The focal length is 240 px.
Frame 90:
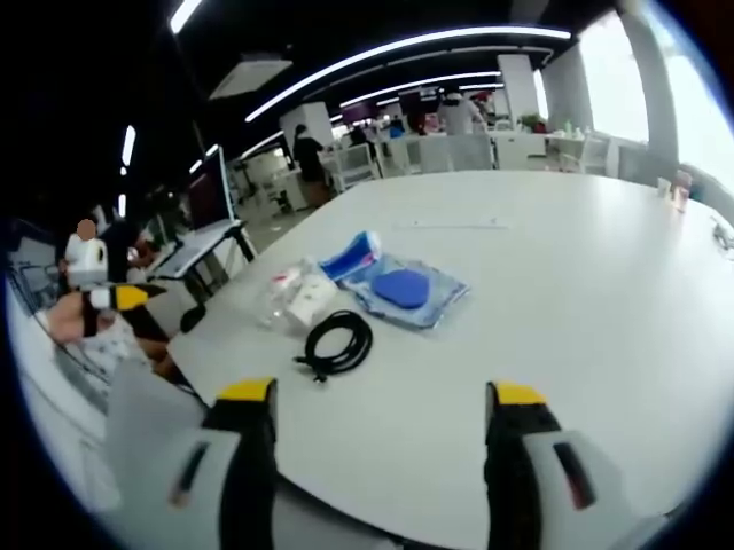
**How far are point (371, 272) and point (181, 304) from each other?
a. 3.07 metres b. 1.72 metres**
b

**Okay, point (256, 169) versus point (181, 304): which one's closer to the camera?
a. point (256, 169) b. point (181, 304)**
b

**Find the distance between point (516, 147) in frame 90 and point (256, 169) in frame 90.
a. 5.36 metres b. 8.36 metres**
a

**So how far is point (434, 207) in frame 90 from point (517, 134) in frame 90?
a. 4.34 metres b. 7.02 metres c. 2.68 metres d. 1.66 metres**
c

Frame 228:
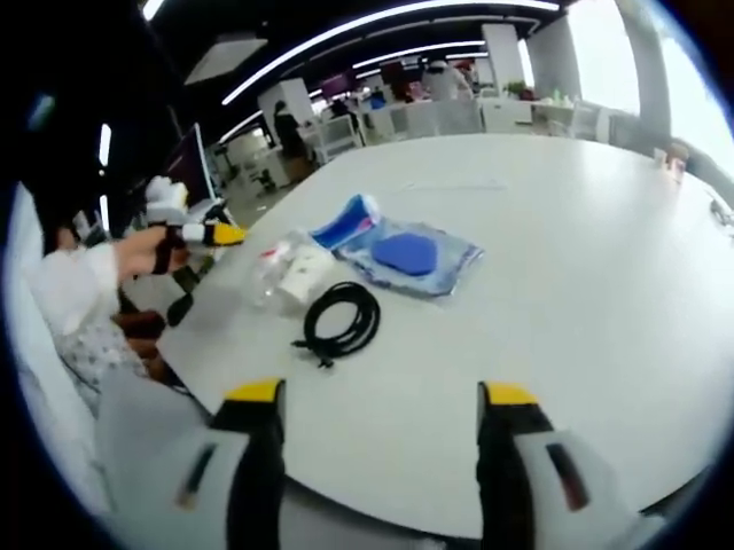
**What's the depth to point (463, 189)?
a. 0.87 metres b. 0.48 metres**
b

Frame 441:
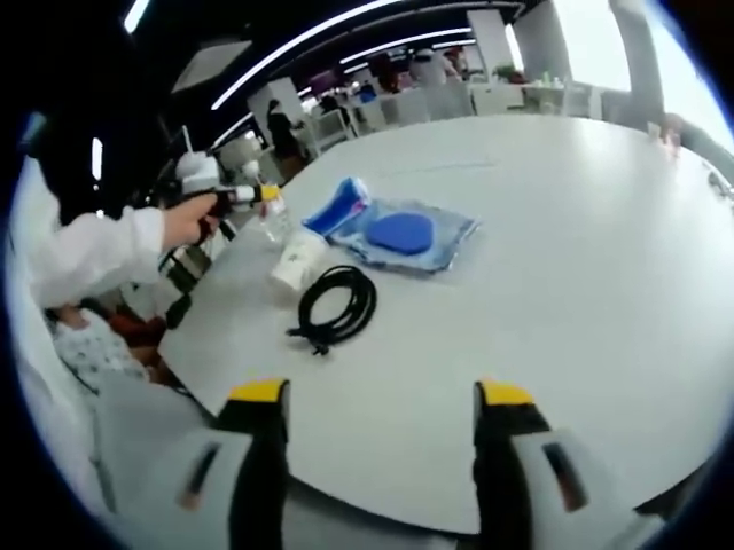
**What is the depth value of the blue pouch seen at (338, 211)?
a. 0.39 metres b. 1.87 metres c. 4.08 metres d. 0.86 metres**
a

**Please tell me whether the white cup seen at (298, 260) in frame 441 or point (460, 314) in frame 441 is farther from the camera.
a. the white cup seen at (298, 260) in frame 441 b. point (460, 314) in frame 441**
a

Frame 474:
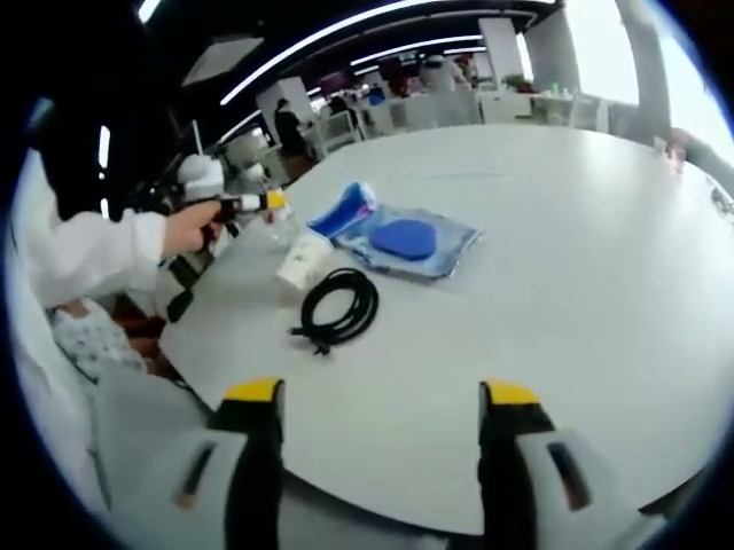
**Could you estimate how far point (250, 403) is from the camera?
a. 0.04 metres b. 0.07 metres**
b

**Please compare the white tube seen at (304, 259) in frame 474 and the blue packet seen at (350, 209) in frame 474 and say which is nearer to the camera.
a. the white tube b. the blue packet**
a

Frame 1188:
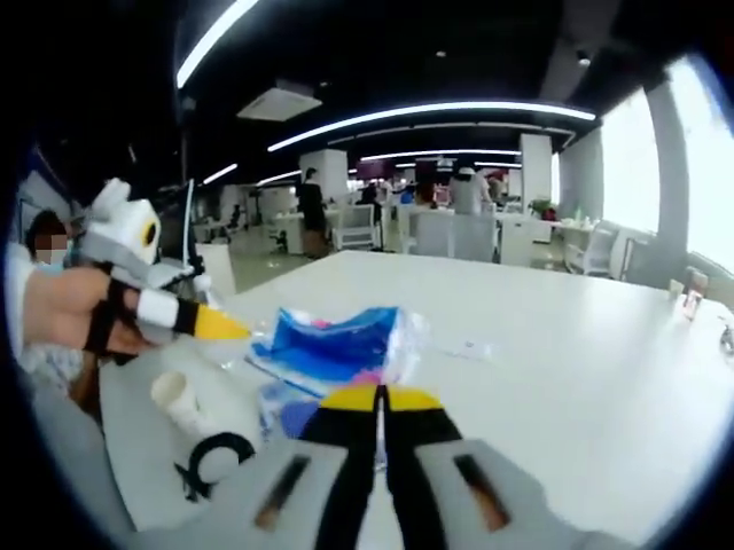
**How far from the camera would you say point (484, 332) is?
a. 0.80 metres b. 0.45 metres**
b

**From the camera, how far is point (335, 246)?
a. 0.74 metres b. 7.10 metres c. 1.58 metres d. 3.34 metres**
d

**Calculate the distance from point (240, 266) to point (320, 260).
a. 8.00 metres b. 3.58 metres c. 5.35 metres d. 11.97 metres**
b

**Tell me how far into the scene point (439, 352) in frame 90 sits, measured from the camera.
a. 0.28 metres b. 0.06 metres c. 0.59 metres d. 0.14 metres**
a

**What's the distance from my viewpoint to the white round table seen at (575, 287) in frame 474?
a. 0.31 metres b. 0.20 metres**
b

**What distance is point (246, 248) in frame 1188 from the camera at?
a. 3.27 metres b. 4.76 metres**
b

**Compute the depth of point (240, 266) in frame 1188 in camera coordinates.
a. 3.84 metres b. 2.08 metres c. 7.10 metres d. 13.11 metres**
a

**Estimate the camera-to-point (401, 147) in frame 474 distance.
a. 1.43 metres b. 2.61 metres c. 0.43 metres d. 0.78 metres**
d

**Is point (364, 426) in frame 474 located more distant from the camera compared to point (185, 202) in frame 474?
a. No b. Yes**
a

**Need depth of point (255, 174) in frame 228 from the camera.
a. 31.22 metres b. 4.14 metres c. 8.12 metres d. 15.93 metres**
b

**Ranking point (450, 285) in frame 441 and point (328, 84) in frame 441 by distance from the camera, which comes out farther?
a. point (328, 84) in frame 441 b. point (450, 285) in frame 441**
a

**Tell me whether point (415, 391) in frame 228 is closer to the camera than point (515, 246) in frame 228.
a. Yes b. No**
a

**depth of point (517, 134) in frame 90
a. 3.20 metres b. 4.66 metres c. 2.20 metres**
c

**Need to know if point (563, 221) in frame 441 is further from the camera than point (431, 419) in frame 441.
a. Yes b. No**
a

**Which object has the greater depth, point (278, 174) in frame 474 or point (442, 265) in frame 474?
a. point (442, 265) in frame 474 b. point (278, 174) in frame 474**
b

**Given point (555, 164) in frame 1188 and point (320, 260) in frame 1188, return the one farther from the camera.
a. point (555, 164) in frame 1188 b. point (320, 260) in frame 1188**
a

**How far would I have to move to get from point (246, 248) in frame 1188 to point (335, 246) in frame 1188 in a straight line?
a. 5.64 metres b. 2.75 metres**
b

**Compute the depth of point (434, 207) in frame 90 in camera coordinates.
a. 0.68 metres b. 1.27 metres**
a

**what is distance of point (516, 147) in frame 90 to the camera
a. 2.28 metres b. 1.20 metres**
a

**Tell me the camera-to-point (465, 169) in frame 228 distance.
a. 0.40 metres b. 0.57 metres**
b

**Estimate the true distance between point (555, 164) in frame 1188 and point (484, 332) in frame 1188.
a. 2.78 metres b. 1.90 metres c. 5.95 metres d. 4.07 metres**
c

